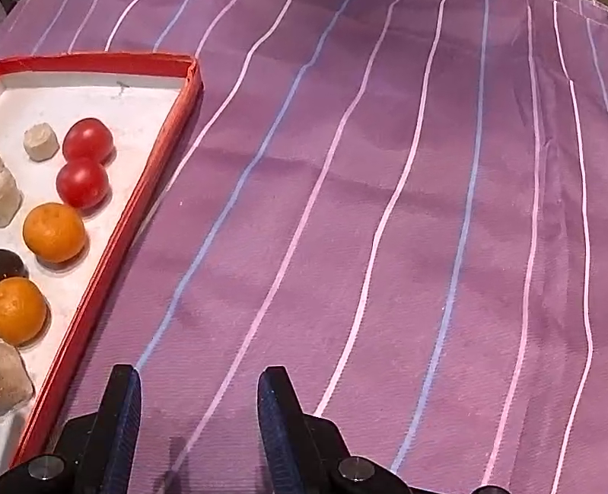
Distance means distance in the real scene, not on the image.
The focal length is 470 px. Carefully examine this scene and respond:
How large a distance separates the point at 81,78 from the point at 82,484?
0.34m

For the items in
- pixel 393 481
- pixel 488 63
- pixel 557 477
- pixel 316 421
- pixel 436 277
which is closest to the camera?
pixel 393 481

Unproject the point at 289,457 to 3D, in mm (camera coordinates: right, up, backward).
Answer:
(-1, -41, -85)

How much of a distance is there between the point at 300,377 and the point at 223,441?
0.147 feet

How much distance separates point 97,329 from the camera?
216mm

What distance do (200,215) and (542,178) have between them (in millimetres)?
216

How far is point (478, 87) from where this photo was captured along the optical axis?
31.8cm

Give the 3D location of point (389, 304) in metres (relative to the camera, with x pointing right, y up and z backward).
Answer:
(0.043, -0.028, -0.228)

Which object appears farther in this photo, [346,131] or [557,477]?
[346,131]

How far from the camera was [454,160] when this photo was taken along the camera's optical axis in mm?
278

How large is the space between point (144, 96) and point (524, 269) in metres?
0.28

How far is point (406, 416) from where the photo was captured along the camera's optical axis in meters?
0.20

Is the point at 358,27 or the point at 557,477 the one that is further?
the point at 358,27

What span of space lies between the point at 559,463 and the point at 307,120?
9.63 inches

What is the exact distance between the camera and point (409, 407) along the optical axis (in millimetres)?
201

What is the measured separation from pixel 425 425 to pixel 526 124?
8.55 inches

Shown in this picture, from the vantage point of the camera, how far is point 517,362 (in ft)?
0.69

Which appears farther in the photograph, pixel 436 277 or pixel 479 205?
pixel 479 205

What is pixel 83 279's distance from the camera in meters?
0.23

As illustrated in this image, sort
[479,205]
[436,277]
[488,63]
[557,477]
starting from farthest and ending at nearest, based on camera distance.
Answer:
[488,63], [479,205], [436,277], [557,477]

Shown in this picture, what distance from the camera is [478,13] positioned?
1.205 feet

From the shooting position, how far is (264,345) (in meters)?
0.22

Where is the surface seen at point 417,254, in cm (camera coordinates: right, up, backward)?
(6.1, -0.4, -24.4)
